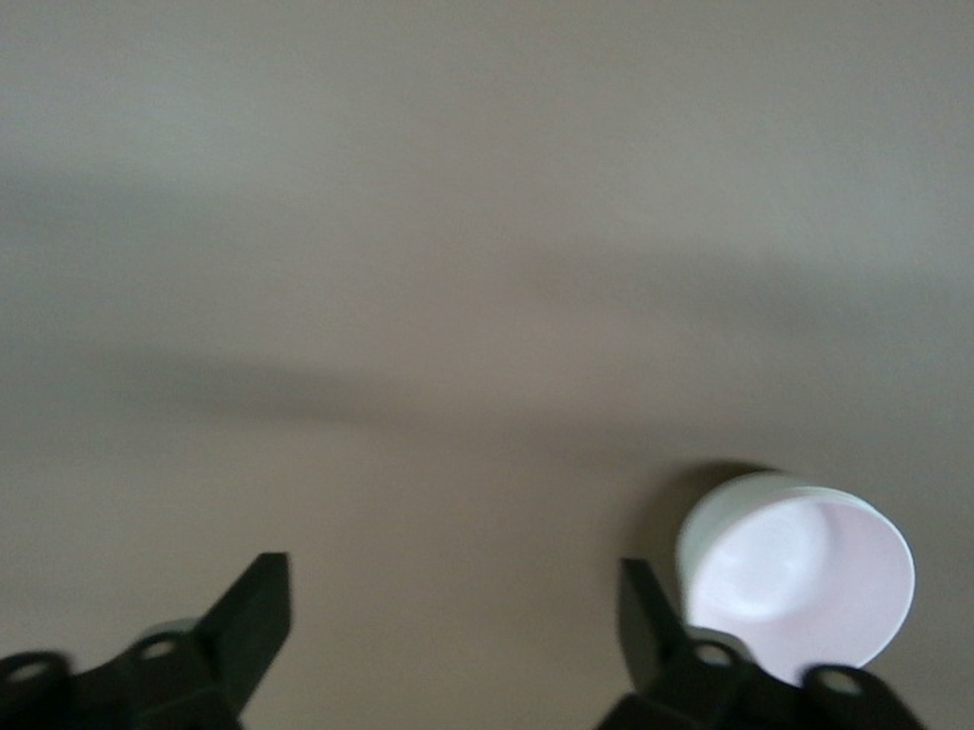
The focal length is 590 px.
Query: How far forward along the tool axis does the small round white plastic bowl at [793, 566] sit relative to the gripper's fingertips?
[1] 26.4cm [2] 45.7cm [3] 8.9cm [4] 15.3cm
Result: [4]
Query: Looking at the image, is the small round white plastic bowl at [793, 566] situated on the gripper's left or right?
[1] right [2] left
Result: [1]
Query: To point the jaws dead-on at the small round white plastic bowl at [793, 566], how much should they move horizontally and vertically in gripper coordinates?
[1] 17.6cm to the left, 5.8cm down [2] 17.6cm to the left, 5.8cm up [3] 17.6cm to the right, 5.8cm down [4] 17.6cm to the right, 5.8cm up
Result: [3]
